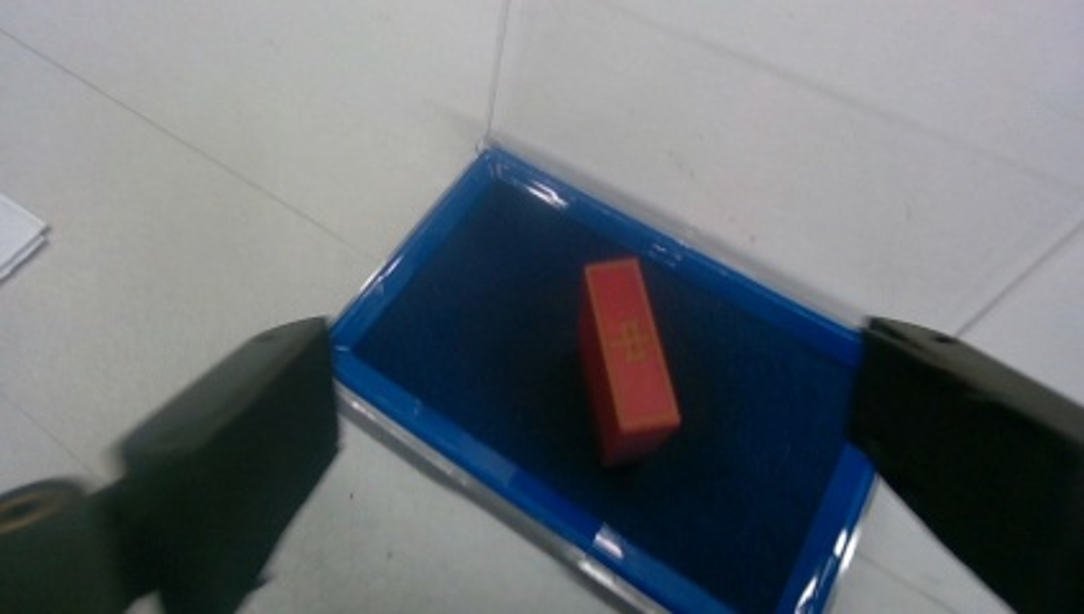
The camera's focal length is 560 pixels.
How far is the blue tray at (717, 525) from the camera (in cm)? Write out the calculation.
True span ≈ 13.2 cm
Edge pixels: (378, 273), (859, 519)
Span in the image = √((859 − 378)² + (519 − 273)²) = 540 px
Distance = focal length × true span / span in the image = 560 × 13.2 / 540 = 13.7 cm
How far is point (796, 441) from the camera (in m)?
0.13
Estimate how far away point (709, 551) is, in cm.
12.3
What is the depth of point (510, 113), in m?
0.20
